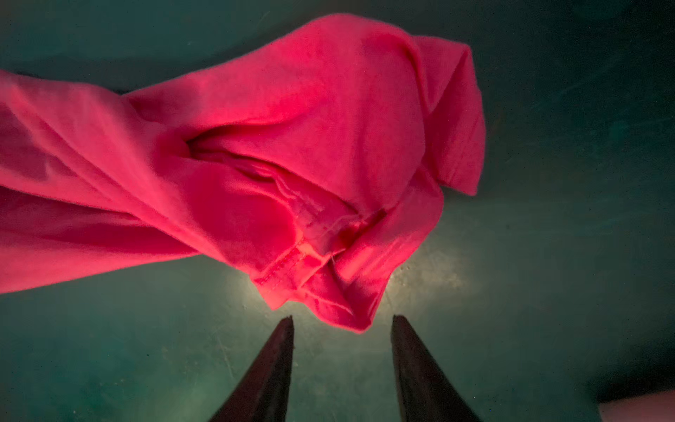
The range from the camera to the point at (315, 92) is 10.4 centimetres.
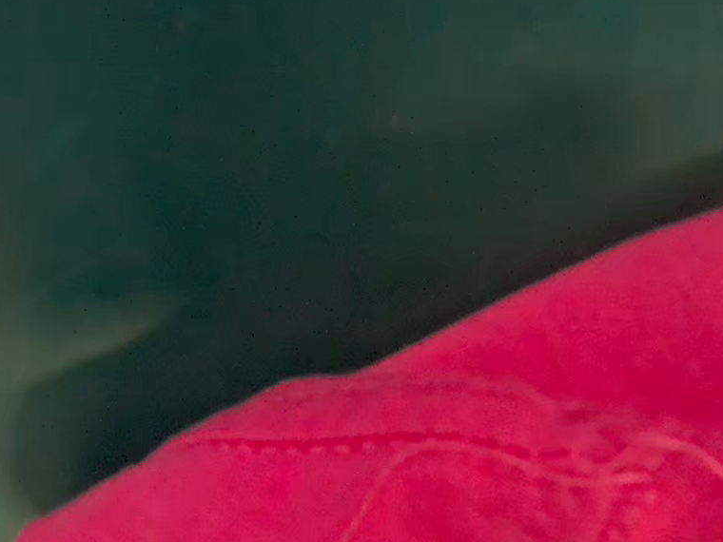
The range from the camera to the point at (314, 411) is 8.0 centimetres.
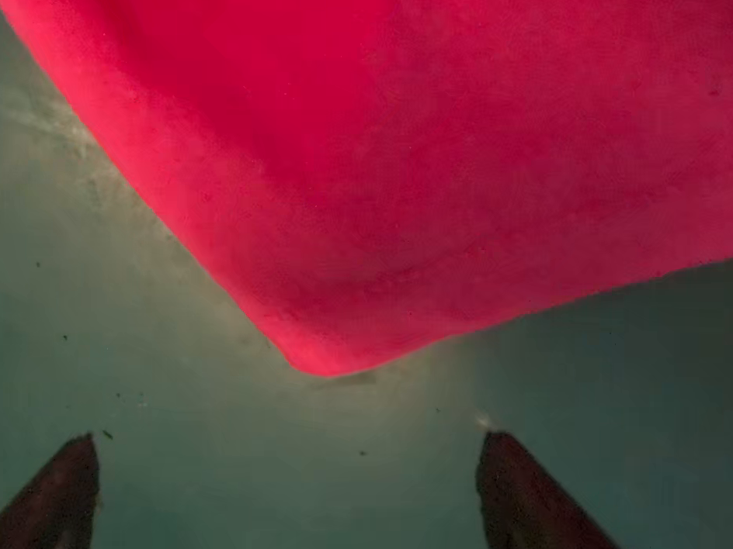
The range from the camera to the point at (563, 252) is 12.5 centimetres.
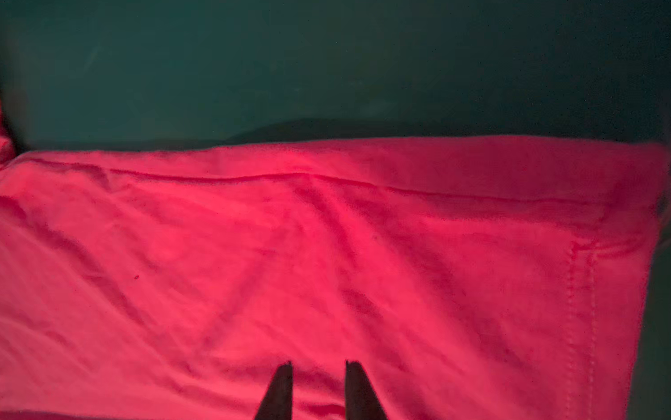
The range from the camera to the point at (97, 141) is 18.3 centimetres.
